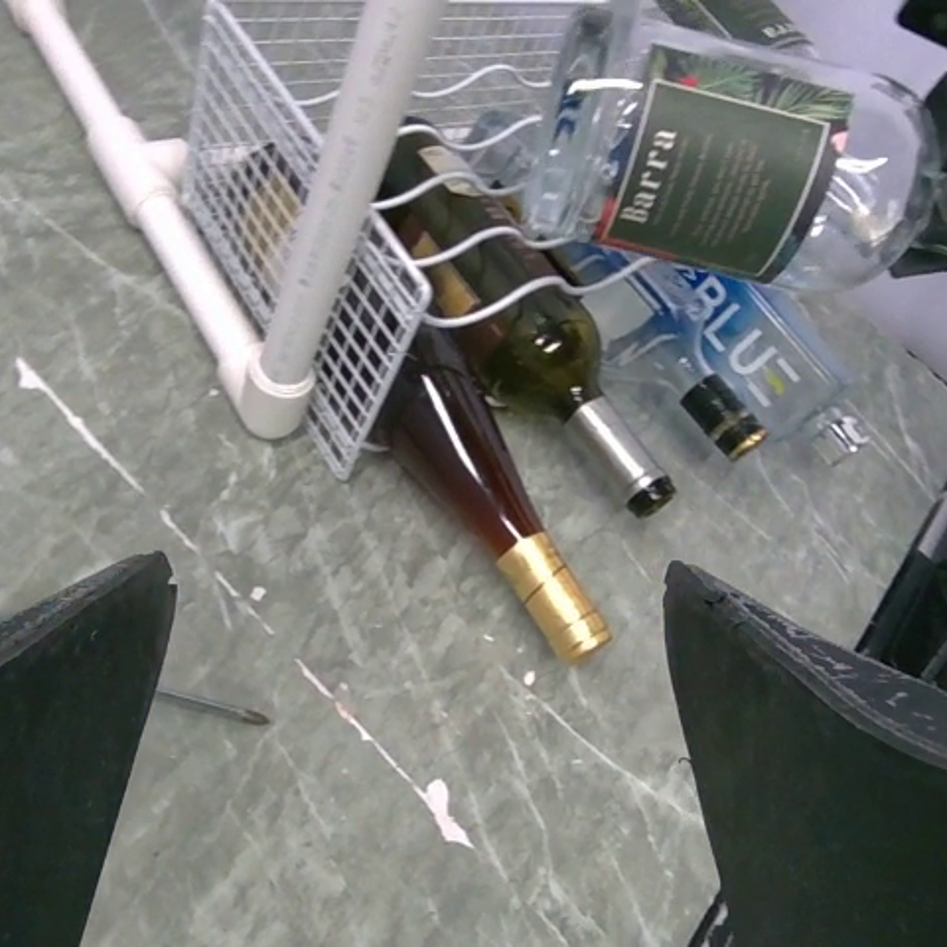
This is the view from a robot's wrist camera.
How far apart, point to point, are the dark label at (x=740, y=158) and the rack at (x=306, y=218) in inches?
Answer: around 6.7 inches
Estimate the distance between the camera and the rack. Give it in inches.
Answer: around 13.6 inches
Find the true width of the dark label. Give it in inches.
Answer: around 3.0 inches
